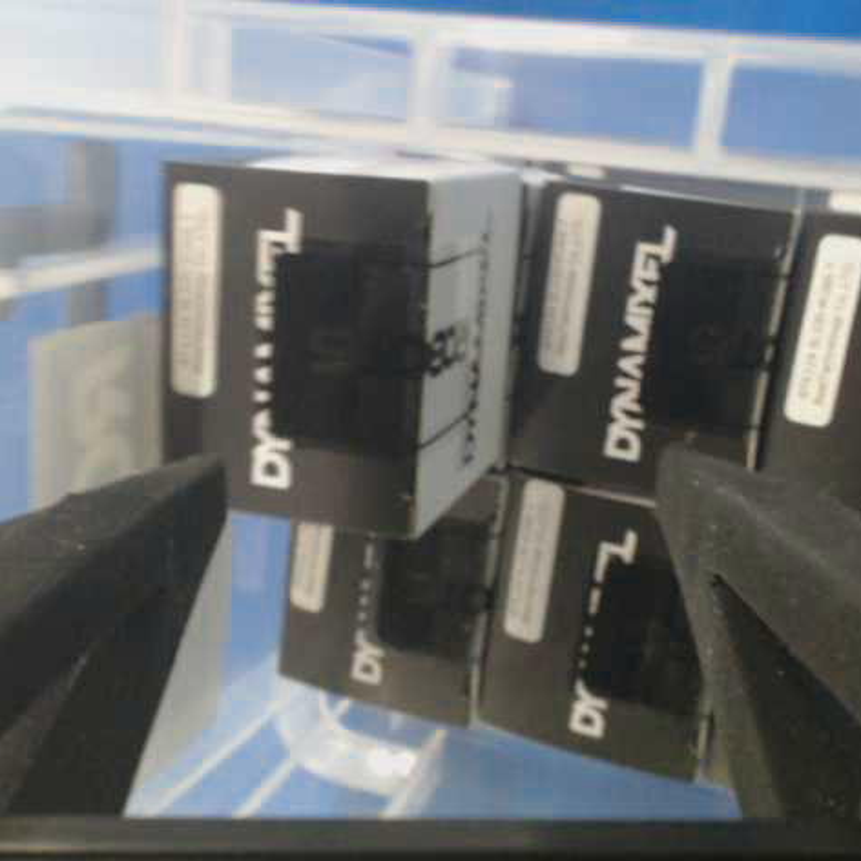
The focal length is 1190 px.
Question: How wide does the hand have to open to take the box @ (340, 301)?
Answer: I'd put it at 6.3 centimeters.

